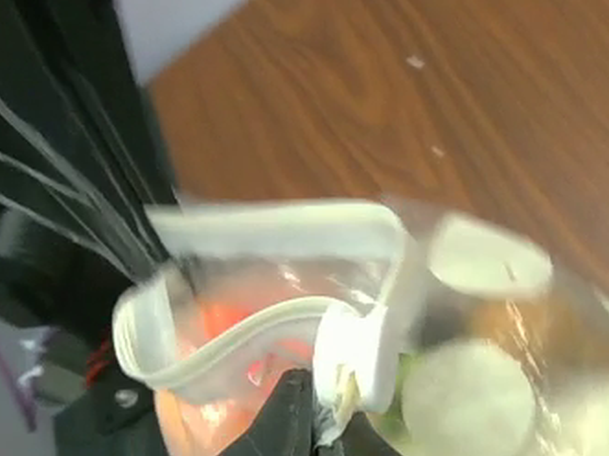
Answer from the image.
Please give distance of the spot at pixel [32, 256] from the spot at pixel [87, 392]. Measure in millimeters. Just the number. -> 135
camera to the spot at pixel [433, 59] distance pls
Measure in millimeters. Just the number. -> 529
Give me the difference in range between the spot at pixel [151, 10] and the spot at pixel [313, 133], the first being farther. Measure in millimeters. Just the number. -> 159
Is the spot at pixel [87, 392] at a shallower depth than the spot at pixel [32, 256]? Return a boolean. -> False
Determine the distance from the spot at pixel [59, 390] to the spot at pixel [433, 59]. Measure in millimeters. Just the number. -> 383
What is the distance between the camera and the spot at pixel [370, 30] in millimeters? Just the number. -> 585
What's the depth to the spot at pixel [59, 390] in millimeters? Just the number. -> 571
